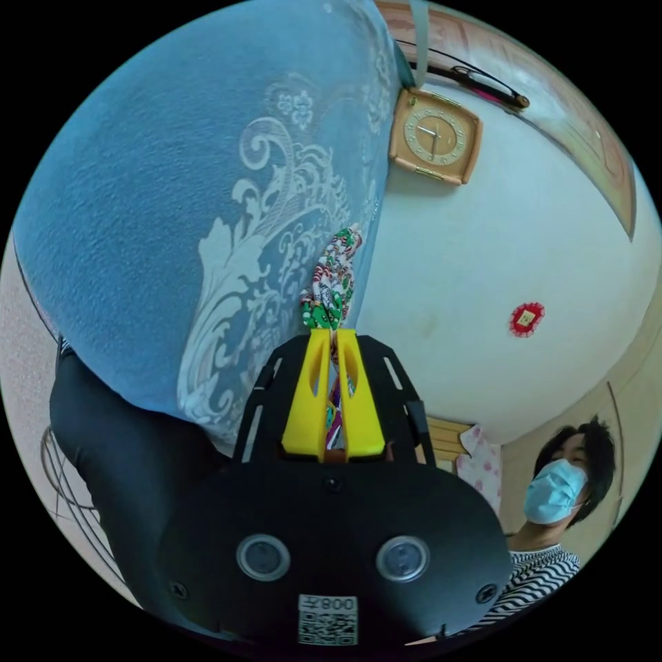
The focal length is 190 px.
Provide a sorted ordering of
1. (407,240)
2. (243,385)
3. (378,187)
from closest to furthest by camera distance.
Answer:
(243,385) < (378,187) < (407,240)

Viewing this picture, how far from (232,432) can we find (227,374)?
9.4 centimetres

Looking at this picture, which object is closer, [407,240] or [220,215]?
[220,215]

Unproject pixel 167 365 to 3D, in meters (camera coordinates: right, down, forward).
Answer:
(-0.117, 0.020, 0.106)

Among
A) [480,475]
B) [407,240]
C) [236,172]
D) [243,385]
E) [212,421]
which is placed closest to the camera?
[236,172]

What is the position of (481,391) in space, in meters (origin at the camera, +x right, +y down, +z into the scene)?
(1.736, 0.646, 1.833)

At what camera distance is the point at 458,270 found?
1108 millimetres

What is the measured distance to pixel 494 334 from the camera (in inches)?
52.04

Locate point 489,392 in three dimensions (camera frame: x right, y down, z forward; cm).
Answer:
(184.0, 65.9, 180.2)

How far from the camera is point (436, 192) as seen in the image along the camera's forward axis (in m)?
0.831

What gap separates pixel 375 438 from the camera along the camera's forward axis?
0.064m

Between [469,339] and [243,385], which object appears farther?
[469,339]

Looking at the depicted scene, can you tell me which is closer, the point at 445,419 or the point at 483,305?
the point at 483,305

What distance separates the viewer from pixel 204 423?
0.533ft

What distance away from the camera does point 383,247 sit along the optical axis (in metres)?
1.175

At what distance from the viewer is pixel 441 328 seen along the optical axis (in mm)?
1473

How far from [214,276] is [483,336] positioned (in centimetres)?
185.0

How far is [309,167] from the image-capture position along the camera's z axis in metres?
0.196

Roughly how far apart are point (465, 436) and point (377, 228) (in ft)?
9.708

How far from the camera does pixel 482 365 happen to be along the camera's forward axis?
1585 millimetres

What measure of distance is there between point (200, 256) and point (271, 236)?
0.321 feet

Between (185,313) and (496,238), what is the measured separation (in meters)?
1.488

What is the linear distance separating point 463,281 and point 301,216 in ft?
4.377
